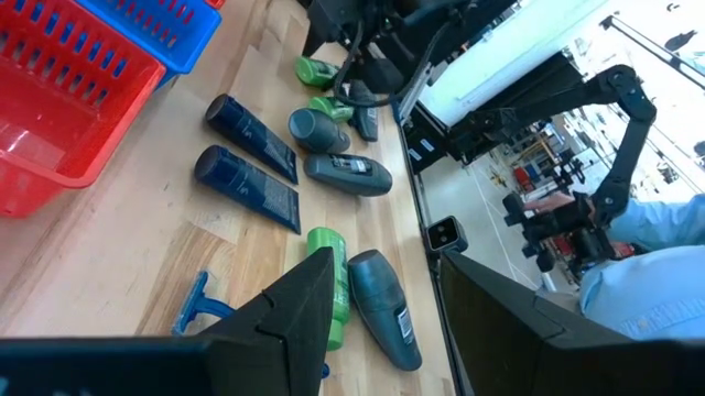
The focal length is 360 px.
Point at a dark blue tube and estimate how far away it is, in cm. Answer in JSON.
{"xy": [224, 171], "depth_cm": 24.1}
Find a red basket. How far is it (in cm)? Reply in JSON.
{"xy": [79, 77], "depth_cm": 20.5}
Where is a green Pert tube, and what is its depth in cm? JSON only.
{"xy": [324, 237], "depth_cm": 28.8}
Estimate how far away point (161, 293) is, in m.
0.179
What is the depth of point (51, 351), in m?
0.034
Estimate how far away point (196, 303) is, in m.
0.190
